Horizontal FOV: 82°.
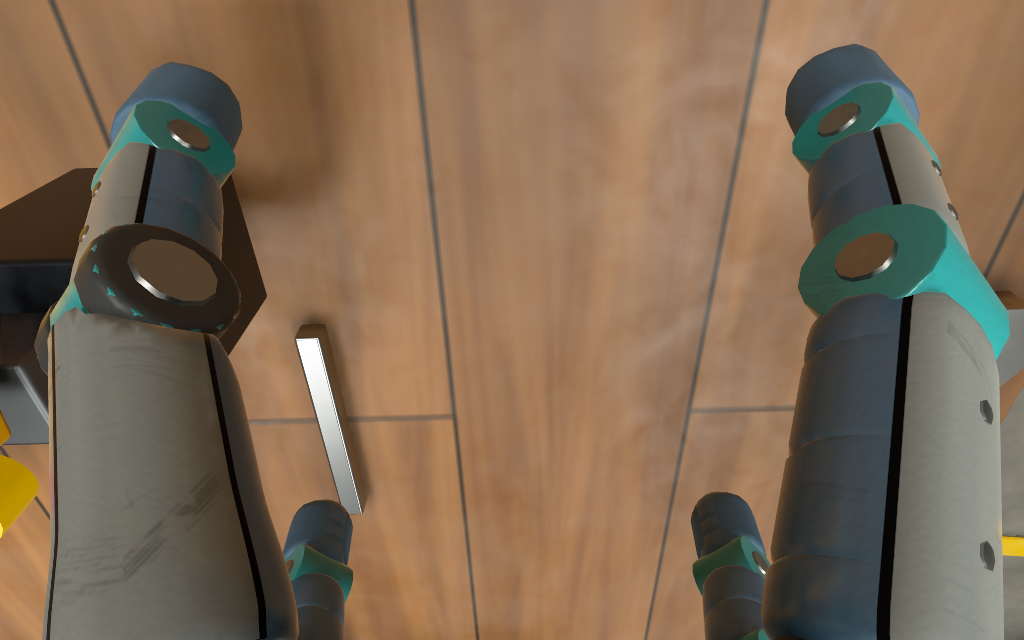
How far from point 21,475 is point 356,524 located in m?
0.20

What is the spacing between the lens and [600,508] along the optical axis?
0.40 metres

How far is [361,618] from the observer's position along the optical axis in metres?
0.47

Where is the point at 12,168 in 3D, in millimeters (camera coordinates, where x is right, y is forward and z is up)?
(-226, 265, 68)

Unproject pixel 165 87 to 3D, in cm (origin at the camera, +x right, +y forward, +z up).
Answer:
(-5.0, 8.4, 3.3)

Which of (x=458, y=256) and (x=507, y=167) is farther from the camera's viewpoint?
(x=458, y=256)

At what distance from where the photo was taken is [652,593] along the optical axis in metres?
0.45

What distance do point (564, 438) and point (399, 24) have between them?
0.24 meters

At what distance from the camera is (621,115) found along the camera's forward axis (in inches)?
10.04

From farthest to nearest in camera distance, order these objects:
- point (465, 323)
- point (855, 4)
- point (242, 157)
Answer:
point (465, 323), point (242, 157), point (855, 4)

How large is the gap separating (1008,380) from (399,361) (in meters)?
0.35

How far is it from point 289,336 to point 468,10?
187 mm

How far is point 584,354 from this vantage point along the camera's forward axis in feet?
1.07

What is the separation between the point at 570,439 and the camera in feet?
1.19

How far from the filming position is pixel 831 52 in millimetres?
90

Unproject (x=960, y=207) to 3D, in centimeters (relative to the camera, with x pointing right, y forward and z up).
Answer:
(21.5, 28.1, 5.4)

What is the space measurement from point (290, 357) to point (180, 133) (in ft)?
0.86

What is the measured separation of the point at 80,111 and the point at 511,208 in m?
0.19

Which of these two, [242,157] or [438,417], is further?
[438,417]

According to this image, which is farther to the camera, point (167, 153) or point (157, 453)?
point (167, 153)

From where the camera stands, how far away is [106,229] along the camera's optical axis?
0.06 m

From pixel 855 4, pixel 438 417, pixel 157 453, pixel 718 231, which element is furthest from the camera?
pixel 438 417

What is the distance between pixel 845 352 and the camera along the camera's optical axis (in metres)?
0.06
